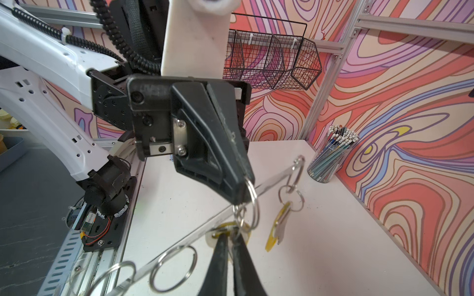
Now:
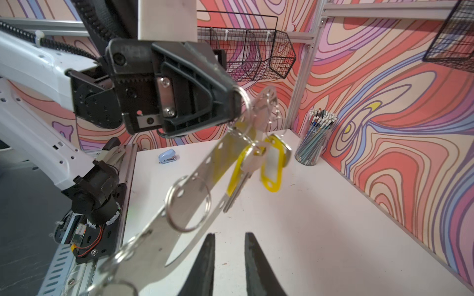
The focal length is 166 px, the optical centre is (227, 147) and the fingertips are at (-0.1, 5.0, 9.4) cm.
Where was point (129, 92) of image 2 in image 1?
[145, 119]
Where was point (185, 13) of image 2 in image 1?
[213, 47]
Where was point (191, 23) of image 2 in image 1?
[219, 57]
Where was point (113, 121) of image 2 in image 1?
[128, 125]
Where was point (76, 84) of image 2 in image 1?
[96, 85]
